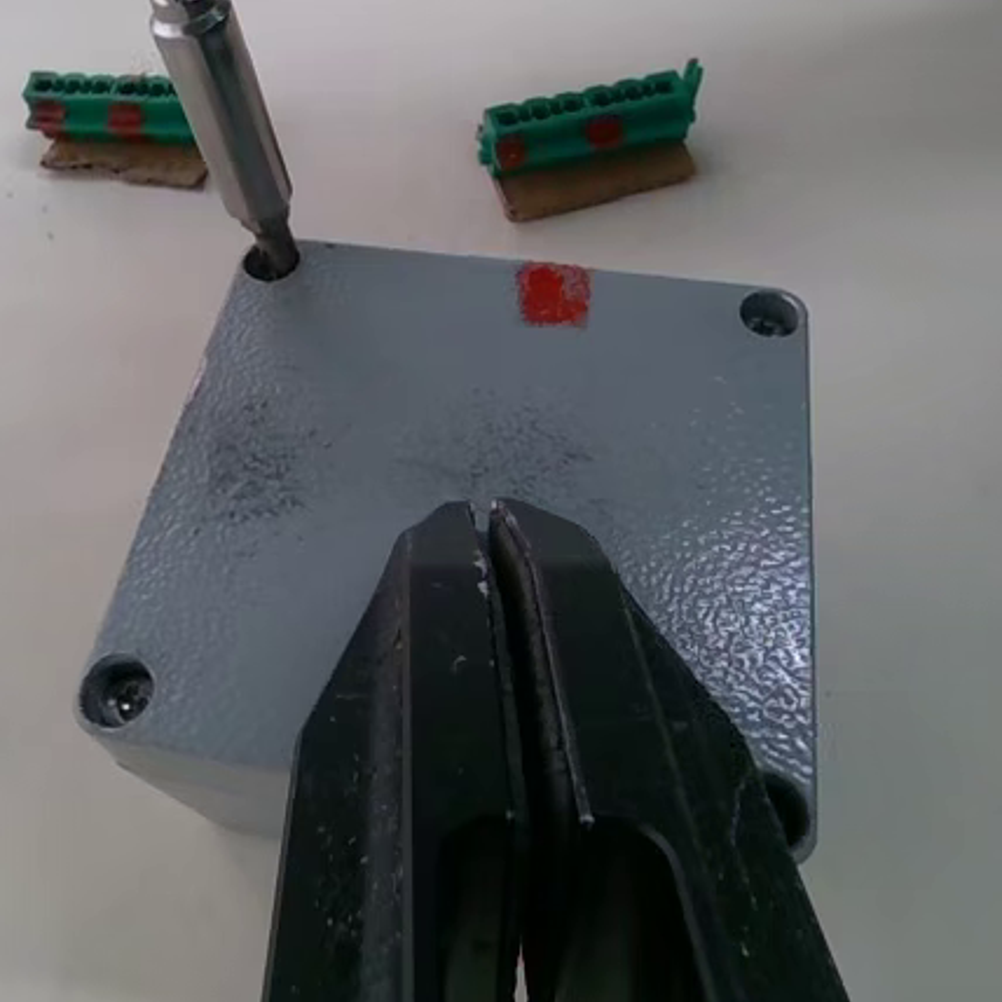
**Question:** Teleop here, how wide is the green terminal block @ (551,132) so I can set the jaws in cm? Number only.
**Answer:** 1.2

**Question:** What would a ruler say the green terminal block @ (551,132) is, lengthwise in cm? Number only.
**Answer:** 4.2

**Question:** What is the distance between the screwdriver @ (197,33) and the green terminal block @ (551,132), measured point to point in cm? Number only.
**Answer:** 10.2

